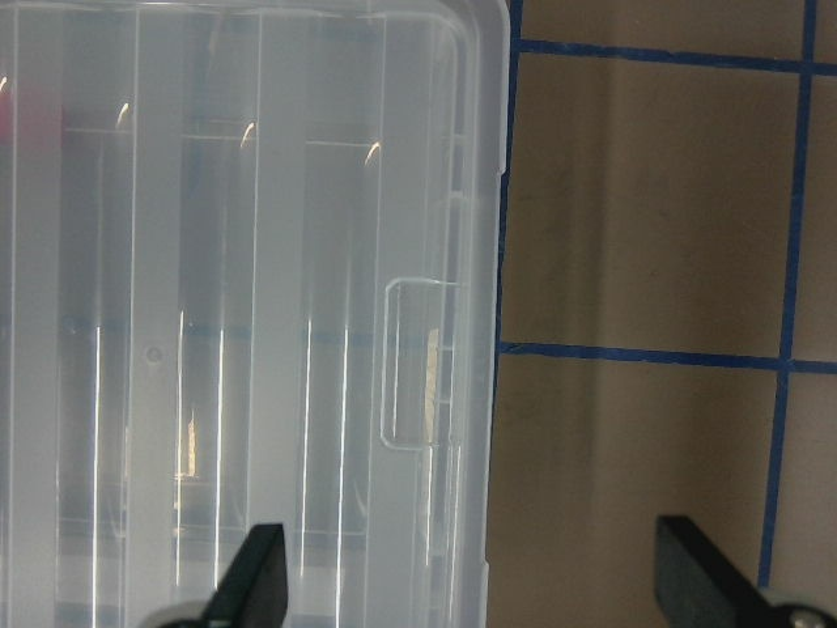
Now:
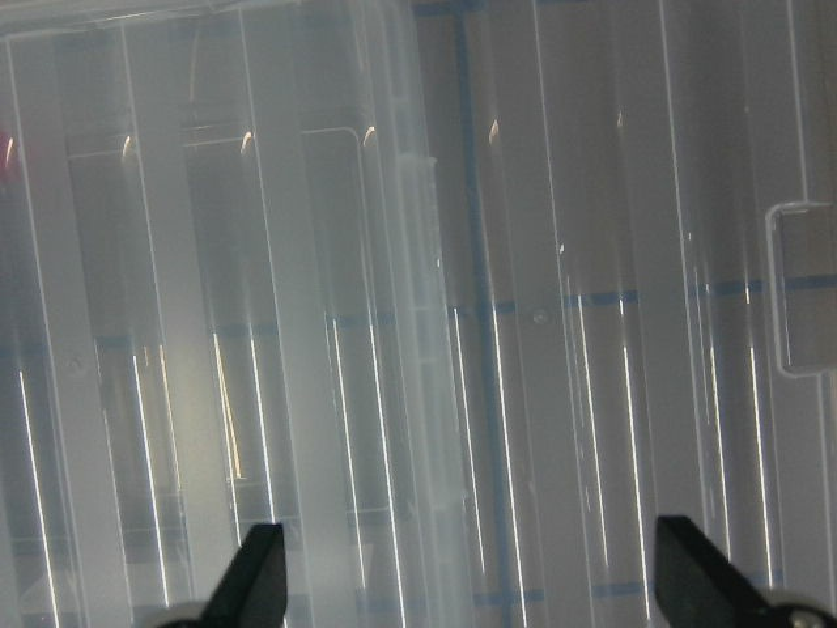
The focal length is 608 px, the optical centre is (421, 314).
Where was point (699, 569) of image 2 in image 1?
on the gripper
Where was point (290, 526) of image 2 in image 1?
[234, 536]
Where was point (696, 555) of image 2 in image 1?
on the gripper
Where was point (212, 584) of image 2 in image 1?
[144, 586]
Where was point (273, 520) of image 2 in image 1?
[217, 528]
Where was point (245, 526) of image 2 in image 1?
[187, 531]
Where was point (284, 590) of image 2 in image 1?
on the gripper
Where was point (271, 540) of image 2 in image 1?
on the gripper
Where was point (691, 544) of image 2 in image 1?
on the gripper
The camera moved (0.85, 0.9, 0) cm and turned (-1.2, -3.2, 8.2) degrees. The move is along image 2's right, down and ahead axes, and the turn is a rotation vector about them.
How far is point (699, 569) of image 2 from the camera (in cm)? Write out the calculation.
Match in image 1: it moves with the camera, so can't triangulate
Depth ≈ 12.1 cm
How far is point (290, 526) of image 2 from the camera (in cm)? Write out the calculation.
Match in image 1: (234, 536)
Lens distortion: small
With the camera's turn undone = (234, 536) rotated by (1.2, 3.2, -8.2) degrees = (303, 540)
Shift in y = 540 − 526 = 14 px
Pixels from centre = 540 − 314 = 226 px
Depth = (focal length × move down − pixels from centre × move ahead) ÷ shift = (608 × 0.9 − 226 × 0) ÷ 14 = (547.2 − 0) ÷ 14 = 547.2 ÷ 14 = 39.1 cm
